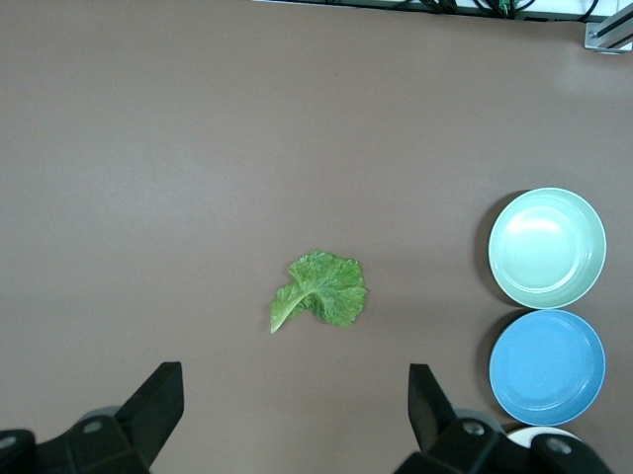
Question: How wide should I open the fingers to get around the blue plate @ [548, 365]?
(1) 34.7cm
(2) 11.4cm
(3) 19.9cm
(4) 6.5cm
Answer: 3

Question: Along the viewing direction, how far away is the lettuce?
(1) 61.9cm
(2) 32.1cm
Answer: 1

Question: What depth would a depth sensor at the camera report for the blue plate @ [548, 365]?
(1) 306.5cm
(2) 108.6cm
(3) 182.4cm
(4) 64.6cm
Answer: 4

